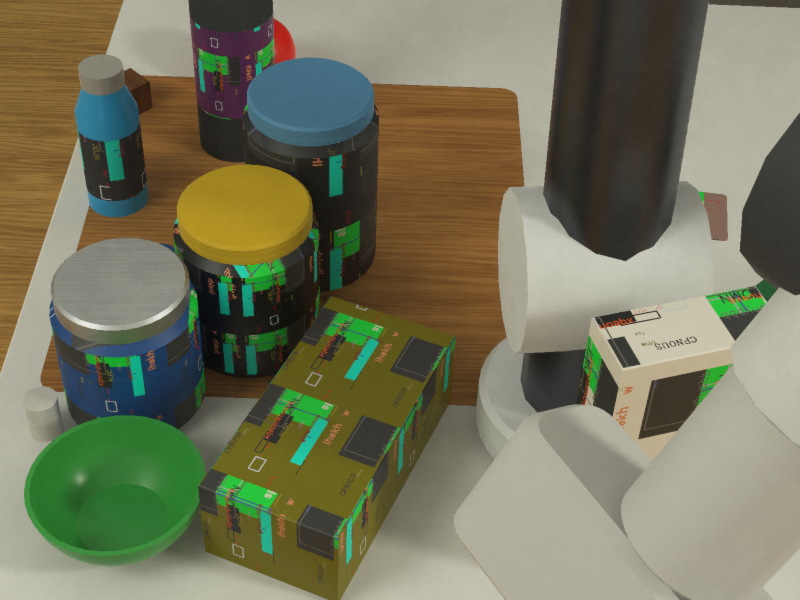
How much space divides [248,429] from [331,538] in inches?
3.45

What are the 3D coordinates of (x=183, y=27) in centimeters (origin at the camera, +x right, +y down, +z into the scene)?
(-18.7, -23.5, 117.4)

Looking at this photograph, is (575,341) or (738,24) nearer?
(575,341)

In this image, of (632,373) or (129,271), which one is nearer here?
(632,373)

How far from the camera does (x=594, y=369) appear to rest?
26.49 inches

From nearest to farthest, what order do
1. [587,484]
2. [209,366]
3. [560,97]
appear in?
1. [587,484]
2. [560,97]
3. [209,366]

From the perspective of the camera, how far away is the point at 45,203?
2006mm

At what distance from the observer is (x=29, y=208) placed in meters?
1.997

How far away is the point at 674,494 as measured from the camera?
0.468m

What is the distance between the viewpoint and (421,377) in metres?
0.798

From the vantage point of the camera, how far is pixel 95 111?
3.046 feet

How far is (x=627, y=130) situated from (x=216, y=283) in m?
0.273

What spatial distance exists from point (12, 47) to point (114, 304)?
1.658m

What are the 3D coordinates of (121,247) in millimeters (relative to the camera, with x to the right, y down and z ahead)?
(-166, -31, 813)

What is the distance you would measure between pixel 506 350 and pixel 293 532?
0.654 ft

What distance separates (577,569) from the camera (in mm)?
500

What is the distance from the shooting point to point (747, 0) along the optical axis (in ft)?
4.318

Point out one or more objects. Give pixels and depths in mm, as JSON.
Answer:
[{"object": "jar", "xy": [249, 265], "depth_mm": 809}]
